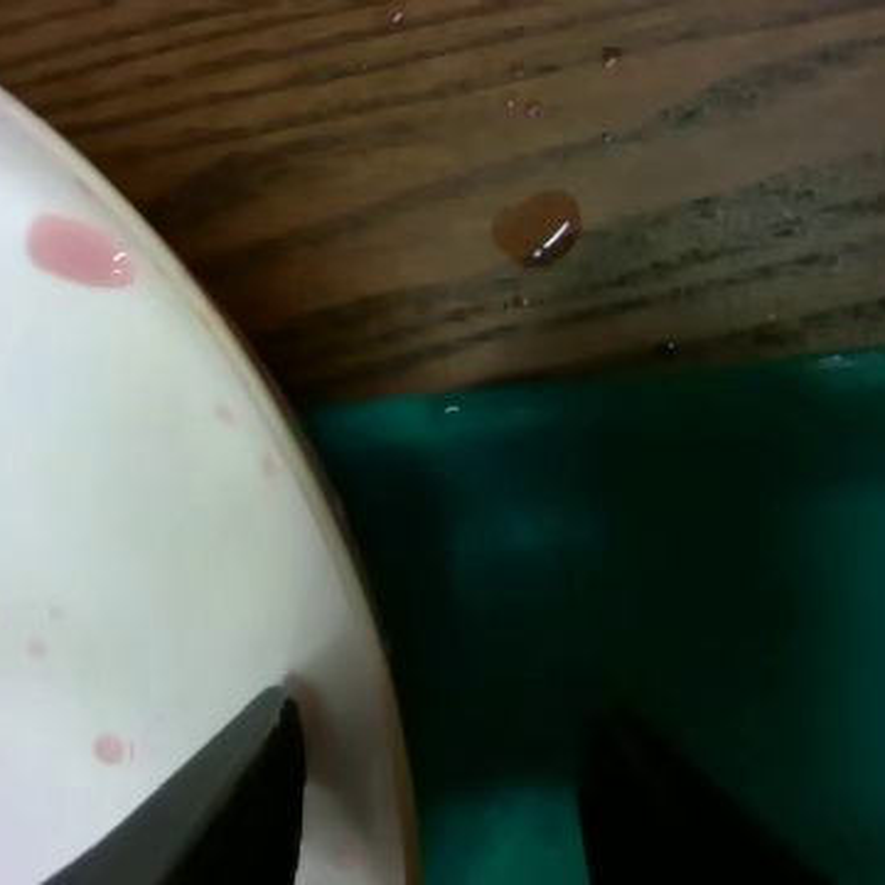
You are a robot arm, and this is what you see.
(1) need width of the droplet
(Unit: m) Roughly is fine. Just the number.
Solution: 0.01
(2) Estimate the camera's range to the droplet. (Unit: m) Roughly is fine. Just the number.
Solution: 0.10
(3) The tray is how far from the camera? (Unit: m) Roughly is fine. Just the number.
Solution: 0.09
